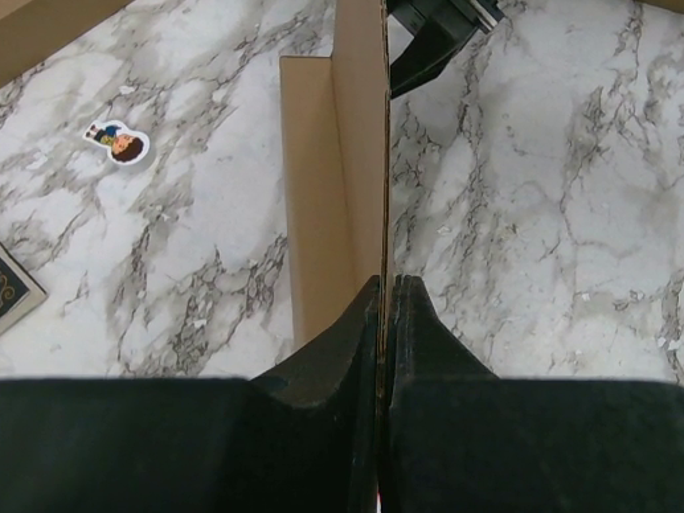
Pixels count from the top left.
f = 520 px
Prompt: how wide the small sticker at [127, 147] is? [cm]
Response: approx. 2.6 centimeters

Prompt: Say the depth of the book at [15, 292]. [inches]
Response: approx. 13.4 inches

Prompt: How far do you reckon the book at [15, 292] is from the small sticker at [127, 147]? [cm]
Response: approx. 12.4 centimeters

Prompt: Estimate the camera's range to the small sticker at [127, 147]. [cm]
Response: approx. 38.7 centimeters

